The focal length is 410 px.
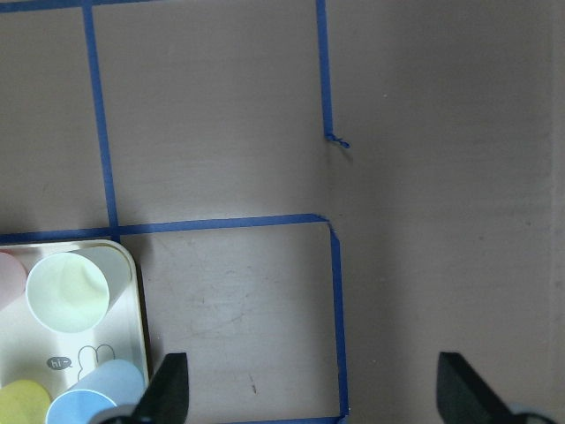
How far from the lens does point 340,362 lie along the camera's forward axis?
1.512ft

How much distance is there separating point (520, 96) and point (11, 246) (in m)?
0.552

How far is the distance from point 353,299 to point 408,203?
12.1cm

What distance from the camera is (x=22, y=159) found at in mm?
430

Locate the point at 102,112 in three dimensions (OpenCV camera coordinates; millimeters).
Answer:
(-191, -103, 424)

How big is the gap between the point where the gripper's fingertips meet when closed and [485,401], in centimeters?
6.5

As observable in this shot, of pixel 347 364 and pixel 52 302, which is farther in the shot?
pixel 347 364

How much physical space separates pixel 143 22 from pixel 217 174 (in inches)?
6.68

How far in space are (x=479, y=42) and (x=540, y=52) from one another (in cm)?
6.5

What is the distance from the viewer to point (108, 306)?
1.276 ft

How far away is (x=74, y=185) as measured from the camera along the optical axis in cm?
43.4

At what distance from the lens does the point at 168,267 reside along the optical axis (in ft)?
1.464

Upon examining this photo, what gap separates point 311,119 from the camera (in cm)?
42.7

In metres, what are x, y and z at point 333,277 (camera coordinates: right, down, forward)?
(0.052, 0.073, 0.448)

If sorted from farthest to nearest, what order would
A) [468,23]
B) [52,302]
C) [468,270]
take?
[468,270], [468,23], [52,302]

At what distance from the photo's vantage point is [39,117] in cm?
42.4

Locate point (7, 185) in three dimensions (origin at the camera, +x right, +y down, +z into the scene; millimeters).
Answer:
(-297, -27, 433)

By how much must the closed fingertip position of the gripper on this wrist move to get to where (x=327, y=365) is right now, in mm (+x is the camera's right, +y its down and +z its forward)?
(35, 115, 301)

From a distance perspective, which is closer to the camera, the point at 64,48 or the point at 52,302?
the point at 52,302

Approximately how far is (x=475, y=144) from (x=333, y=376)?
0.299 meters

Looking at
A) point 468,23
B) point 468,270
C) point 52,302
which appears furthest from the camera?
point 468,270

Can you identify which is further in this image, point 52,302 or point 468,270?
point 468,270

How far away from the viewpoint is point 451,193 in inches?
17.22

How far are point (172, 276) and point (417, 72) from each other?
0.338 metres

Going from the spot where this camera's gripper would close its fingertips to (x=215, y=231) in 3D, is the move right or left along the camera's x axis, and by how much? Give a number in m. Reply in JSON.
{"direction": "left", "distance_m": 0.088}

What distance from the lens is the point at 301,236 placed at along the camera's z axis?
0.442 m

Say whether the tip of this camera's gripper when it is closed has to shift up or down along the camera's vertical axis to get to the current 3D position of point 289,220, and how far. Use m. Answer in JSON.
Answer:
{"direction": "up", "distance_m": 0.049}
